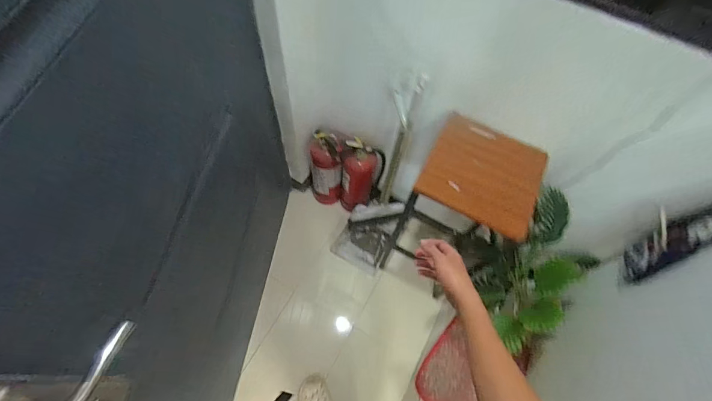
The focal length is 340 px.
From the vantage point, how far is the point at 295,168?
1480 millimetres

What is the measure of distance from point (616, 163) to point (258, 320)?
1.400m

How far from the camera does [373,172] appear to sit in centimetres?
148.7

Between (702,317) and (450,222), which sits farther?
(450,222)

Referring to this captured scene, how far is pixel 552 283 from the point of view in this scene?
1.087 m

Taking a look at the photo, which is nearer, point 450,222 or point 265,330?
point 265,330

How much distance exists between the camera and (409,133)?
0.980 metres

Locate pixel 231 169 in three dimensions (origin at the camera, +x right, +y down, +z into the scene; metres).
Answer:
(-0.333, -0.083, 0.902)

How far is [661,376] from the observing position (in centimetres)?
92.9

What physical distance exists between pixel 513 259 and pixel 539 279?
0.103 metres

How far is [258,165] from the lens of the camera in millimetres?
1144

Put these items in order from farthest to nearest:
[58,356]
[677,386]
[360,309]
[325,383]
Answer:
[360,309]
[325,383]
[677,386]
[58,356]

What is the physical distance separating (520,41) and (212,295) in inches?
41.03

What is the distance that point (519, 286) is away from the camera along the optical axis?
1.174m

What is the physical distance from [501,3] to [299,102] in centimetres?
68.4

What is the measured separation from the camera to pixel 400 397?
129.9cm

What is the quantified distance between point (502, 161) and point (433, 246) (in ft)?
1.487

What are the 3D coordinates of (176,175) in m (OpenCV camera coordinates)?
(-0.357, -0.050, 0.668)

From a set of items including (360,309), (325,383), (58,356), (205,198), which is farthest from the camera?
(360,309)

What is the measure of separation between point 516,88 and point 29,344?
1.115m

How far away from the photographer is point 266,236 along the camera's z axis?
1.382 meters

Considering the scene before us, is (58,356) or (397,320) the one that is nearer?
(58,356)

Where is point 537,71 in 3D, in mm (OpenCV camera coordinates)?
(470, -332, 869)
